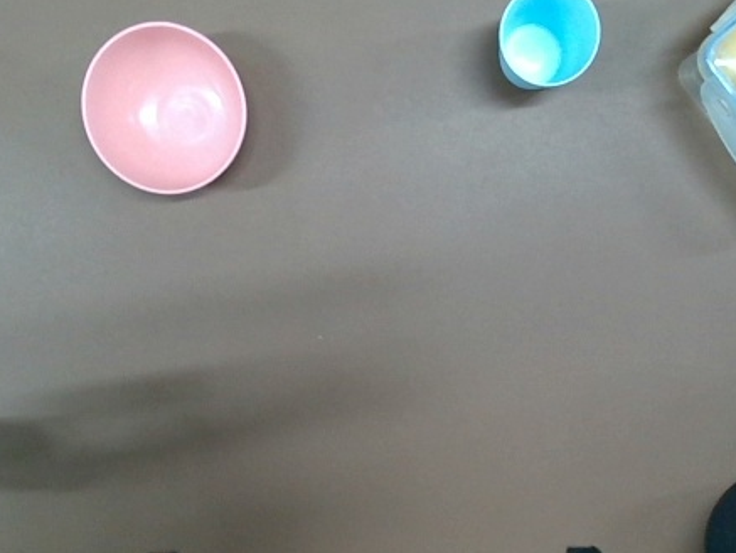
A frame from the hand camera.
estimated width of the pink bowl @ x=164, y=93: 0.136 m
